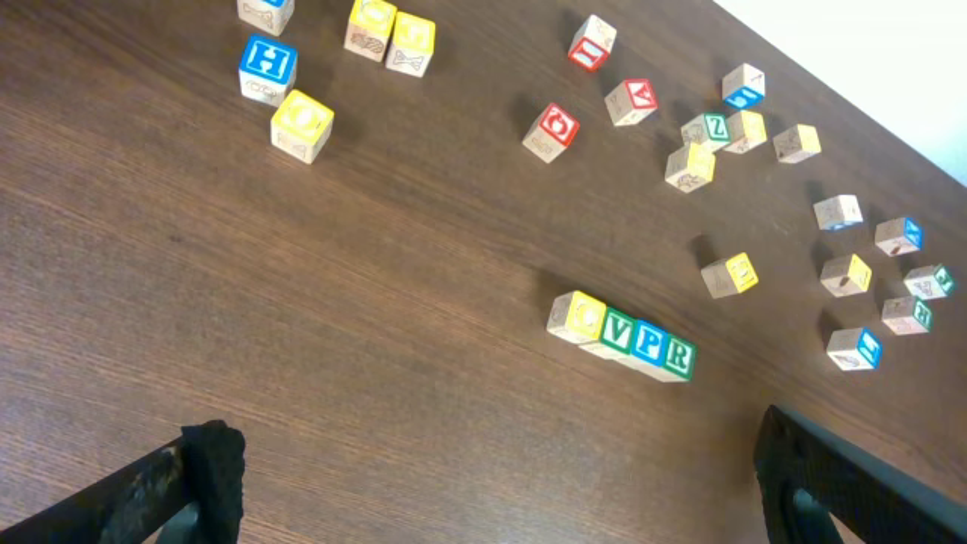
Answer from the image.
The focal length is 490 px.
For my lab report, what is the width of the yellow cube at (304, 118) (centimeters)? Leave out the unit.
3.4
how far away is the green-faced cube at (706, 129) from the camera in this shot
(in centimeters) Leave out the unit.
48.0
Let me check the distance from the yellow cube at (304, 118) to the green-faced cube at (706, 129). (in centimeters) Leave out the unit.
37.4
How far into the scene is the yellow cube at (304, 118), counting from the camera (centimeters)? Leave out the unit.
32.0
